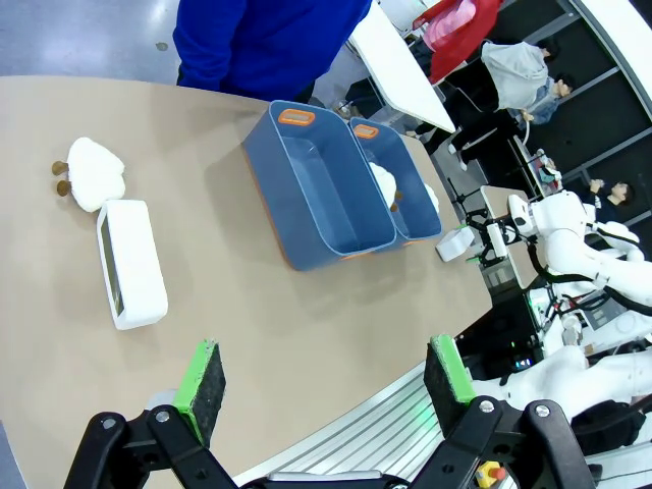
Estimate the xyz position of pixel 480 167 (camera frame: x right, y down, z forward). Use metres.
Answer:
(2.075, -1.106, 4.587)

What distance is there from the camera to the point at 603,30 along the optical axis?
10.632 feet

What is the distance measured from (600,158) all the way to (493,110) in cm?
231.1

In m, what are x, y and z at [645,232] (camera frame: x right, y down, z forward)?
(4.478, -0.242, 3.774)

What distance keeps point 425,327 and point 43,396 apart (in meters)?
0.71

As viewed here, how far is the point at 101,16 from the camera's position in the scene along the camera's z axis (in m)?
1.41

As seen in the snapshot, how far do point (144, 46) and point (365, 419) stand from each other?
1.94 meters

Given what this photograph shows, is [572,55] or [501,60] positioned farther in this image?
[572,55]

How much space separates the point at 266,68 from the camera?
0.67 metres

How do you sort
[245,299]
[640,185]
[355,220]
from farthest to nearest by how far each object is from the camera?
[640,185], [355,220], [245,299]

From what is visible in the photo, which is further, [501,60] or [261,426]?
[501,60]

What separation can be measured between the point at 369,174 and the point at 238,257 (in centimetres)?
29.6

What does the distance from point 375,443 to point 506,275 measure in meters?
2.87

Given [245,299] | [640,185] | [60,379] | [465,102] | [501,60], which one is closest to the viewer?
[60,379]

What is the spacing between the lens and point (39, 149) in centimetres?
36.0

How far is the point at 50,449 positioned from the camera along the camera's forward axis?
0.853 feet

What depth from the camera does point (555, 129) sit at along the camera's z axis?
14.140ft

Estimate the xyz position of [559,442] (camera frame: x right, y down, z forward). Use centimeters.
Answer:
(6.0, 4.9, 7.2)

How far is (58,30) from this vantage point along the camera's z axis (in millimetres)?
1217

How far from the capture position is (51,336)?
310mm

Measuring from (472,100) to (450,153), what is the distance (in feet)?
2.75

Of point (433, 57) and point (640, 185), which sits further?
point (640, 185)

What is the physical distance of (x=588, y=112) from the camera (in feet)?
12.91
